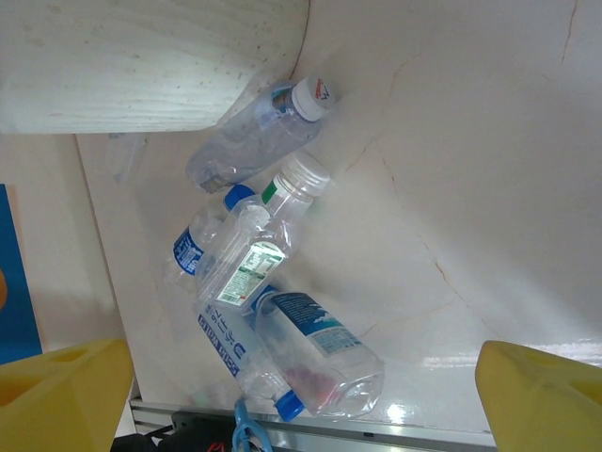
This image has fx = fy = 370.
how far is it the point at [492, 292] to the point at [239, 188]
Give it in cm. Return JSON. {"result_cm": 24.3}
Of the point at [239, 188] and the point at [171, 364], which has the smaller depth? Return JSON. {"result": "point at [239, 188]"}
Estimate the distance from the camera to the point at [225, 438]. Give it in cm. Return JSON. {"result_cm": 49.2}
